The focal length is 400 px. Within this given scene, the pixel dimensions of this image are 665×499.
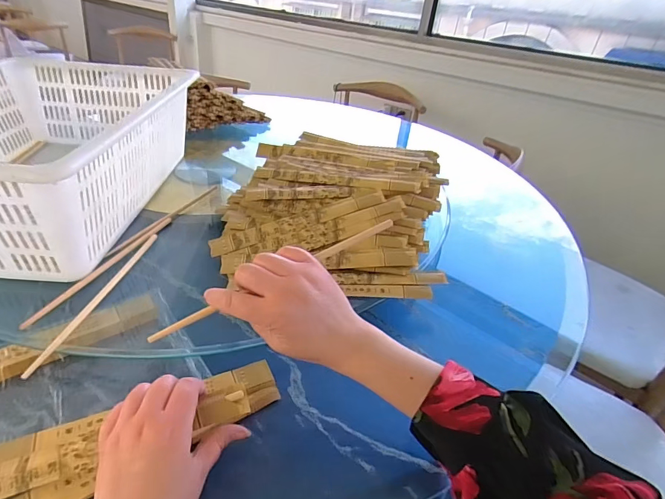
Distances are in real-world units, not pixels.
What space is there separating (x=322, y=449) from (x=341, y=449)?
0.019 metres

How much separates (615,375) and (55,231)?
107.8 cm

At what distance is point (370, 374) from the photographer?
0.356 metres

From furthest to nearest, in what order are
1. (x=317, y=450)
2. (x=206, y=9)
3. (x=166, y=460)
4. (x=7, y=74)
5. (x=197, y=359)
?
1. (x=206, y=9)
2. (x=7, y=74)
3. (x=197, y=359)
4. (x=317, y=450)
5. (x=166, y=460)

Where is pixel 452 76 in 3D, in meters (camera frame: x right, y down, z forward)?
(0.460, -0.671, 1.585)

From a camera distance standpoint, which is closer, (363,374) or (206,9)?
(363,374)

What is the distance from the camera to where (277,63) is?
77.41 inches

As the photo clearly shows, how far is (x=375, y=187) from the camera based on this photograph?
57.7 cm

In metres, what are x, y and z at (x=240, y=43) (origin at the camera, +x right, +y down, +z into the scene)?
(-0.477, -1.052, 2.004)

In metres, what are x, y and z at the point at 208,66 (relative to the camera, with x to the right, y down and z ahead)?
(-0.690, -1.013, 2.160)

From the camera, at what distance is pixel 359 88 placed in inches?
60.82

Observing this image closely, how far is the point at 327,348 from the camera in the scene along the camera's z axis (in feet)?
1.166

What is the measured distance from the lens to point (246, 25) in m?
1.950

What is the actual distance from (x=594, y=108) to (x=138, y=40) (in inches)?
83.02

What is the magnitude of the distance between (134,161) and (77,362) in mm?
284

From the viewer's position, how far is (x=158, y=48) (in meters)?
2.080

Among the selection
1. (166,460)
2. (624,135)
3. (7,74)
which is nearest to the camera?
(166,460)

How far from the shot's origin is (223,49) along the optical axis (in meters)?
2.065

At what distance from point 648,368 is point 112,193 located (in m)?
1.147

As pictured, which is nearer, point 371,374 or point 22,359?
point 371,374

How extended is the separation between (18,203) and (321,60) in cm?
169.3

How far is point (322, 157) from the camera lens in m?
0.688
